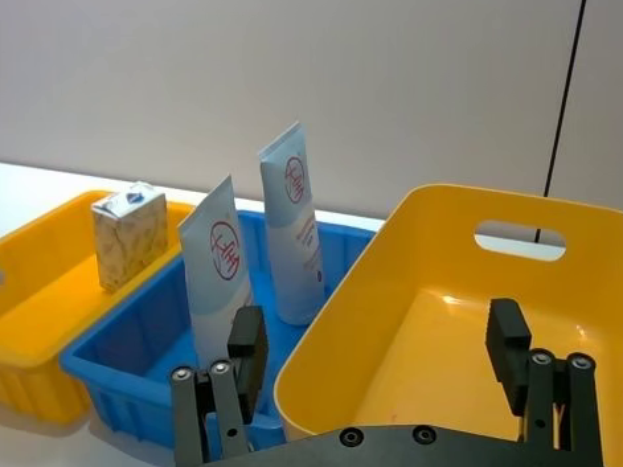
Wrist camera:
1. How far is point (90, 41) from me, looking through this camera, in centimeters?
around 68.1 centimeters
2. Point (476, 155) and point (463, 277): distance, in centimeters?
around 16.8 centimeters
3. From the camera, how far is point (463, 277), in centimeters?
around 46.3 centimeters
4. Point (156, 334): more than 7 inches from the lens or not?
yes
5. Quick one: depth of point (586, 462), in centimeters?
around 10.6 centimeters
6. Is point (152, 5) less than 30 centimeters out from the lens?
no
